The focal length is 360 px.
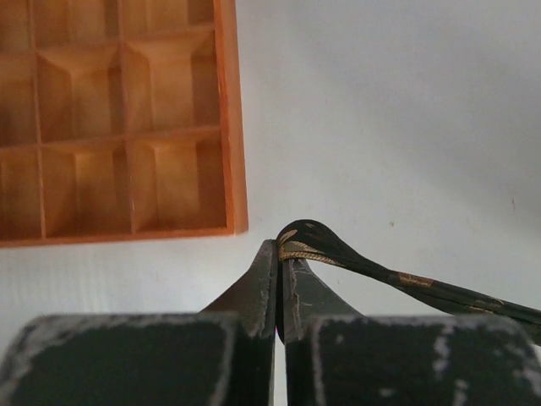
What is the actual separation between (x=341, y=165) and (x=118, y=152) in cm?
21.6

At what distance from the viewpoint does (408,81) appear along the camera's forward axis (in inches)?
12.55

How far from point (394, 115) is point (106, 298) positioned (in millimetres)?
329

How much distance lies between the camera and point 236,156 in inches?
12.42

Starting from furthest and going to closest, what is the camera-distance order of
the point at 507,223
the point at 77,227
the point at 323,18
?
the point at 77,227 → the point at 323,18 → the point at 507,223

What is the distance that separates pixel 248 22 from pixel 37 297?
34.7 centimetres

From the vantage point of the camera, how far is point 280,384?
3.05 inches

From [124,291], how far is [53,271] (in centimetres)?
8.0

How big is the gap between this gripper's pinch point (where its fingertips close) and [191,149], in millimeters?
226

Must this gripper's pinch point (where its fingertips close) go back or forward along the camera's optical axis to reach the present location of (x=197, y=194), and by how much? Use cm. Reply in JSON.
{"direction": "forward", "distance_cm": 19.9}

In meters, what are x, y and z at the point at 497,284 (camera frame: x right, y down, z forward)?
(0.198, 0.071, 0.305)

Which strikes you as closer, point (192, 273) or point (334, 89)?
point (334, 89)

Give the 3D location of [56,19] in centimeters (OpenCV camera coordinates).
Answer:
(-20.3, -17.3, 35.1)

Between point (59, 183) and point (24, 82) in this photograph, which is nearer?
point (59, 183)

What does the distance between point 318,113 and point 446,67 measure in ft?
0.394

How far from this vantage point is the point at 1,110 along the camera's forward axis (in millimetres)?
384

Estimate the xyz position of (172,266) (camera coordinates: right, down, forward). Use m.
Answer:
(-0.095, 0.061, 0.357)

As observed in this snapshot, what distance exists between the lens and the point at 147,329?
0.111 ft

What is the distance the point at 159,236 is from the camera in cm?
31.1

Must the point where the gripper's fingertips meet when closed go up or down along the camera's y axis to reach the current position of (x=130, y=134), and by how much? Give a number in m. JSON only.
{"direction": "up", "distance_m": 0.076}

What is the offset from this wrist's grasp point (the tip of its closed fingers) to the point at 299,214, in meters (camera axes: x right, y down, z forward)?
(0.023, -0.007, 0.186)

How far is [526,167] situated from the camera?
30.1 centimetres

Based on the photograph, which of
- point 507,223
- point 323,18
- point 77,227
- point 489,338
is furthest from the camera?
point 77,227

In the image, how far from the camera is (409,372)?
0.030m

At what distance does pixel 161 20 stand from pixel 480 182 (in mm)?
332

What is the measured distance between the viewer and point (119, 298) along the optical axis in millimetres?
366

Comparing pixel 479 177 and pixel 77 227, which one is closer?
pixel 479 177
